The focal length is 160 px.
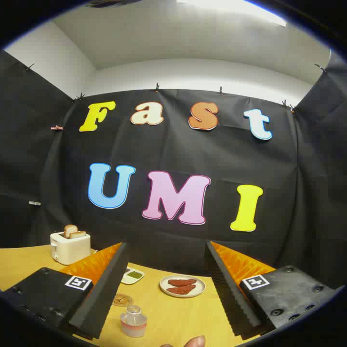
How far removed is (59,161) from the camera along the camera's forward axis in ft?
3.393

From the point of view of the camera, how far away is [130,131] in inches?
39.54

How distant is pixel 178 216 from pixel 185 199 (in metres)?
0.114

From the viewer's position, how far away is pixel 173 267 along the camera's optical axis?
28.17 inches

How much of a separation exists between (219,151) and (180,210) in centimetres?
43.5

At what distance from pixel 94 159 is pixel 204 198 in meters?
0.766

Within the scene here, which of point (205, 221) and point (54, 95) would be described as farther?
point (54, 95)

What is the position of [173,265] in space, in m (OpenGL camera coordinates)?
(0.001, -0.571, -0.719)

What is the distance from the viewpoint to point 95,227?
2.750 ft

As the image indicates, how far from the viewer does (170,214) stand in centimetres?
80.5

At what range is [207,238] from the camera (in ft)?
2.444

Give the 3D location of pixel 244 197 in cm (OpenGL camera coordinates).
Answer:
(38.4, -14.4, -78.4)

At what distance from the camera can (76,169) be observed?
0.981 metres

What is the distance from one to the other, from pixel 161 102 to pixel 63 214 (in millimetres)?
1203

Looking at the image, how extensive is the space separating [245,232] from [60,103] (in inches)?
75.45

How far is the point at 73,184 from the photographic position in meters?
0.950

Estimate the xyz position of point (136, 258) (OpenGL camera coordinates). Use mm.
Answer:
(-207, -545, -754)

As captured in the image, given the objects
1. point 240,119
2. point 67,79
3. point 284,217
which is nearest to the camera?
point 284,217

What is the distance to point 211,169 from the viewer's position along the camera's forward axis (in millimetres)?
853

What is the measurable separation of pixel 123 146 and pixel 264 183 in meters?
0.897

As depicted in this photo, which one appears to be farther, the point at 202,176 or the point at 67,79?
the point at 67,79

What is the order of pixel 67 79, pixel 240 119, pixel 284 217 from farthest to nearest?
1. pixel 67 79
2. pixel 240 119
3. pixel 284 217

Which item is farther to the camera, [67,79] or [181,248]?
[67,79]
